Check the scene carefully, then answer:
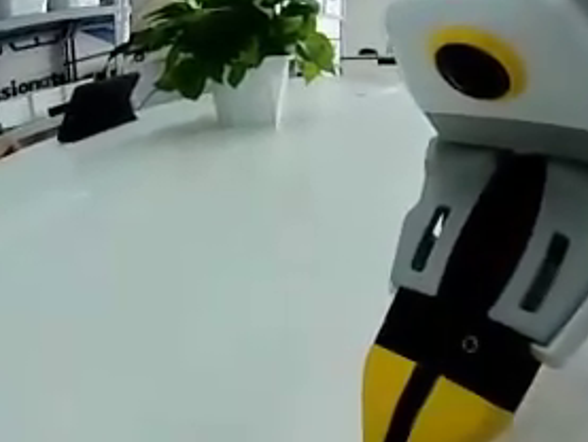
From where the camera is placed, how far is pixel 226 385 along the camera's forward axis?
196 millimetres

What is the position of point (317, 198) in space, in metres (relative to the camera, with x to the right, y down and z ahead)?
(0.021, -0.021, 0.423)

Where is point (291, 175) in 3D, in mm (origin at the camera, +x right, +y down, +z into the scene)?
(-3, -51, 496)

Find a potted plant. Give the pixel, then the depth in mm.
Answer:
(230, 26), 712 mm

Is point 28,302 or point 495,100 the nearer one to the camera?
point 495,100

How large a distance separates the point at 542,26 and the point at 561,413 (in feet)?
0.522

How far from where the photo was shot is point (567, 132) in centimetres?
11.1

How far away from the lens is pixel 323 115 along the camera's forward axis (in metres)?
0.867

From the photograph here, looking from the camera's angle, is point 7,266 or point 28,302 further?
point 7,266

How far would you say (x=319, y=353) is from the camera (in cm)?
21.3

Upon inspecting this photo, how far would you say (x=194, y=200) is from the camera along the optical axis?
1.441ft

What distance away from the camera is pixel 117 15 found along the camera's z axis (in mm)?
2251

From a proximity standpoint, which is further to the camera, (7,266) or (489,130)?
(7,266)

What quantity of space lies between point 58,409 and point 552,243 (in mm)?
222

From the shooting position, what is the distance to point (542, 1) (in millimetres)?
89

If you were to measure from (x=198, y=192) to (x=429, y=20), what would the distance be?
1.247 ft

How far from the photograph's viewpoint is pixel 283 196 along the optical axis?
431 mm

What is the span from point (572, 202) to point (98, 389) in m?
0.218
